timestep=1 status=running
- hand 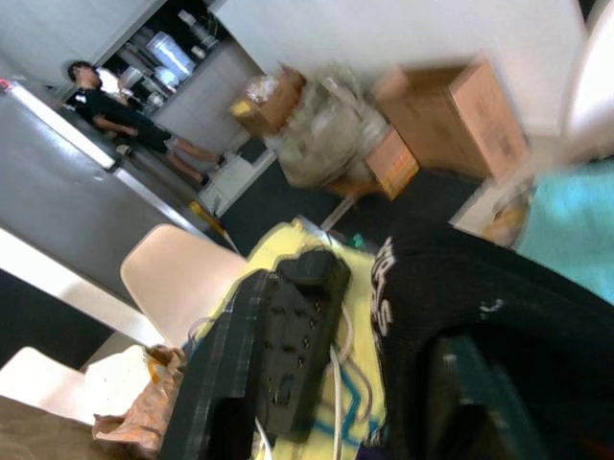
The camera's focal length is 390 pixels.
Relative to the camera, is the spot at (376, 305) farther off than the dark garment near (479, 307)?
yes
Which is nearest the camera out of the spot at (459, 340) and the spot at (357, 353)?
the spot at (459, 340)
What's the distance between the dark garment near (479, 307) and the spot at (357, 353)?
approximately 35.0 centimeters
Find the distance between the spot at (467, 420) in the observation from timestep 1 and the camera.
approximately 6.8 centimeters
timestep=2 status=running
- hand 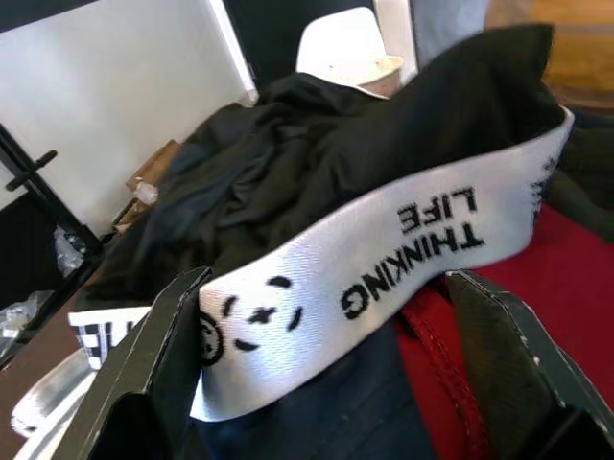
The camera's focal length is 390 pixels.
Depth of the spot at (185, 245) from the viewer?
approximately 17.2 centimeters
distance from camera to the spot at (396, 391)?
approximately 10.0 centimeters
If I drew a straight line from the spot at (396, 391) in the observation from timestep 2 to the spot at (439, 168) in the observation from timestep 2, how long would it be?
approximately 6.4 centimeters
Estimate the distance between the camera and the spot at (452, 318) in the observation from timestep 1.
approximately 7.6 centimeters
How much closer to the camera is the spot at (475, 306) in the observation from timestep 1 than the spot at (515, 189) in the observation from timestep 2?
4.3 centimeters
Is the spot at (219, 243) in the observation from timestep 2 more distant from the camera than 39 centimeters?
no
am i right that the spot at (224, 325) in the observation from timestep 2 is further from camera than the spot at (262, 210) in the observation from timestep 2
no
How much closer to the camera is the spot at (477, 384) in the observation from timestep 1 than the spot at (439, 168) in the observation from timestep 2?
4.9 centimeters
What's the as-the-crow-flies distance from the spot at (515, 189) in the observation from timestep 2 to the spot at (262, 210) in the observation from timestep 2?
approximately 9.3 centimeters
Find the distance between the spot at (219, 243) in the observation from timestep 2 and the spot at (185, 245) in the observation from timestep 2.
approximately 1.8 centimeters
